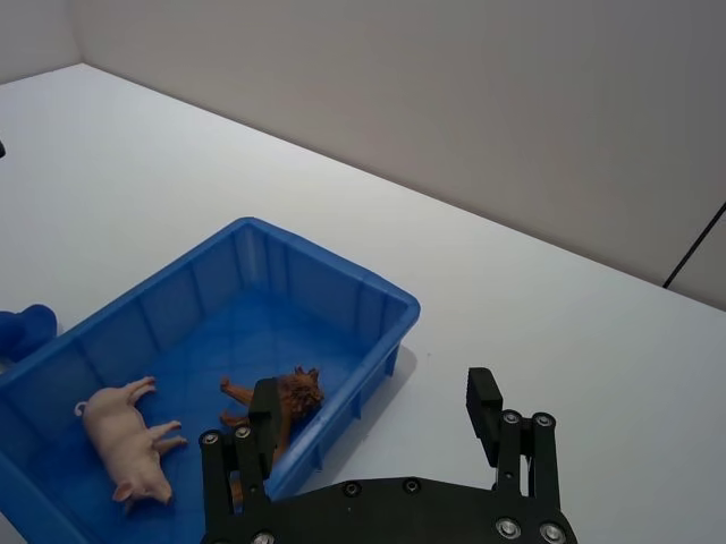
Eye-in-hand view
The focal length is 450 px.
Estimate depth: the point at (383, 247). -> Estimated at 18.8 in.
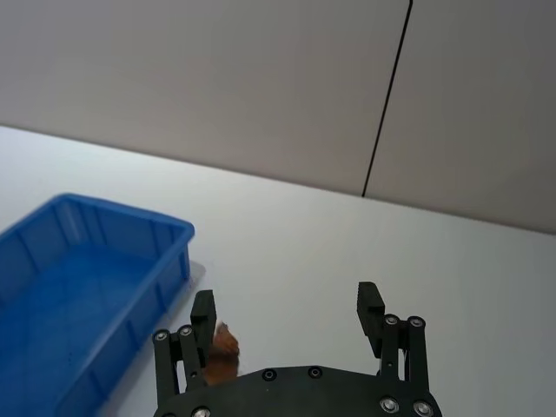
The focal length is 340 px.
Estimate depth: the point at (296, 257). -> Estimated at 17.4 in.
